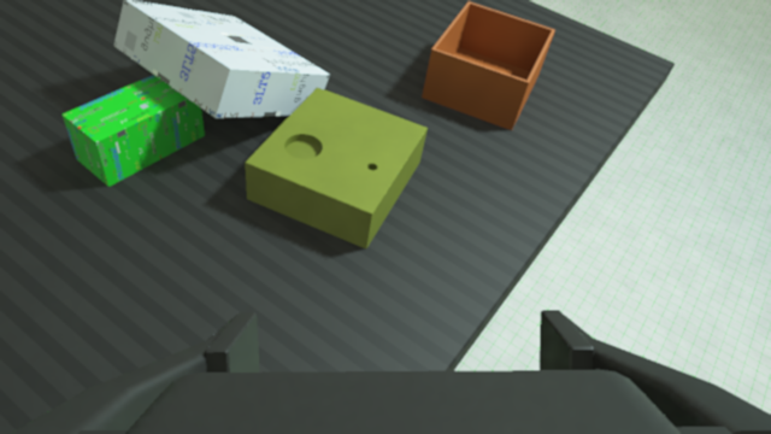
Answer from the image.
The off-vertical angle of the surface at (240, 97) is 0 deg.
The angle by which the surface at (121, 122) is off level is 1 deg.
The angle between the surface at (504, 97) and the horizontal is 90 deg.
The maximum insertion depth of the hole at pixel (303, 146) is 0.8 centimeters.
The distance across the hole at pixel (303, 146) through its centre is 3.2 centimeters.
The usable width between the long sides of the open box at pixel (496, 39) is 9.8 centimeters.
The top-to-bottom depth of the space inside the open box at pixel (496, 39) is 5.7 centimeters.
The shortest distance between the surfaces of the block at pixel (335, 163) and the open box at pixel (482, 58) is 10.0 centimeters.
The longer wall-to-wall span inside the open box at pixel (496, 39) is 11.6 centimeters.
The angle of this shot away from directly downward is 44 deg.
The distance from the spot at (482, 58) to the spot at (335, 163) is 30.5 centimeters.
